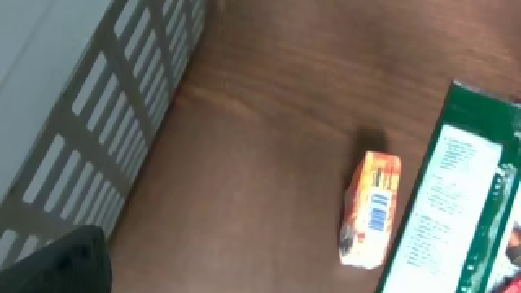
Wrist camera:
> Rotate the picture 90 degrees clockwise: which edge, bottom or top, is the orange snack packet at 370,197 now closer to?
Bottom
> Which side of the orange snack packet at 370,197 do I nudge, right or left, so it ends up closer to the middle of the image?
Right
> If only the right half of the picture were kept, would the part of the green-lidded container at 515,171 be cropped out?
No
